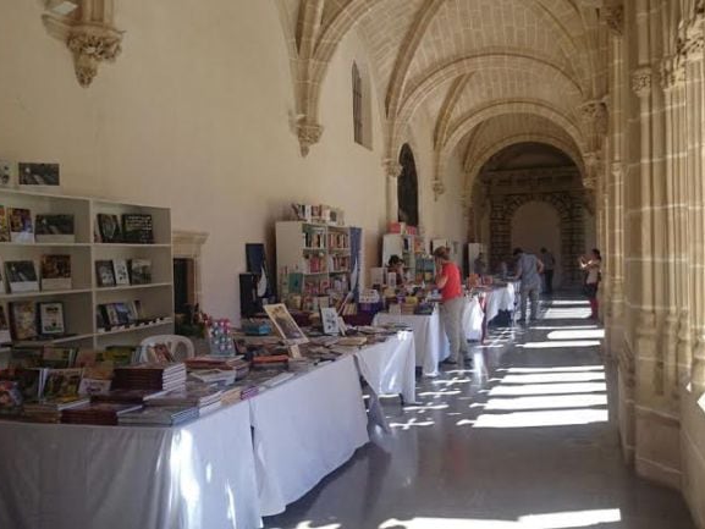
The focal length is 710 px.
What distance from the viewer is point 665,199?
15.7ft

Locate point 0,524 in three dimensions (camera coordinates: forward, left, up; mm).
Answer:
(3246, 1582, -1172)

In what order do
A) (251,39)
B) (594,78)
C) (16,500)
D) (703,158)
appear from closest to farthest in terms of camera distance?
1. (16,500)
2. (703,158)
3. (251,39)
4. (594,78)

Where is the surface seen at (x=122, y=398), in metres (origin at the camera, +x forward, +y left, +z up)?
(3.36, 1.08, -0.63)

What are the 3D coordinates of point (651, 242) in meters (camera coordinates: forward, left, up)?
(4.92, -2.11, 0.15)

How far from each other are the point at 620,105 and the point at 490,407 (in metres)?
3.70

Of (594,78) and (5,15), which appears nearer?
(5,15)

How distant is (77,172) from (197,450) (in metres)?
3.22

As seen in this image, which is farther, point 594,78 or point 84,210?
point 594,78

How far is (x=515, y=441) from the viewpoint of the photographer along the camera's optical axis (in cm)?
550

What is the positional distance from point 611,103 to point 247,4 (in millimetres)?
4600

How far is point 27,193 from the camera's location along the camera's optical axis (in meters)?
4.76

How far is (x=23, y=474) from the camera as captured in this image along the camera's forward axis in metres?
3.17

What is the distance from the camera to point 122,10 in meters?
6.09

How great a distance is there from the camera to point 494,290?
13350mm

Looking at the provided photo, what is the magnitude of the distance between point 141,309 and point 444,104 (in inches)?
526

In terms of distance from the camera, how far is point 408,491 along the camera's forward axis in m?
4.38

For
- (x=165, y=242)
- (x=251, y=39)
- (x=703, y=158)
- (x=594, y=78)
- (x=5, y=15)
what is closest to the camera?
(x=703, y=158)

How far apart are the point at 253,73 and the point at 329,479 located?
18.5ft

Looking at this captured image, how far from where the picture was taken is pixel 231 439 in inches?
136

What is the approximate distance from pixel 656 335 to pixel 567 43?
8907mm

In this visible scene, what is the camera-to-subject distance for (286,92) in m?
9.76

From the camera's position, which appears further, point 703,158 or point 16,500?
point 703,158
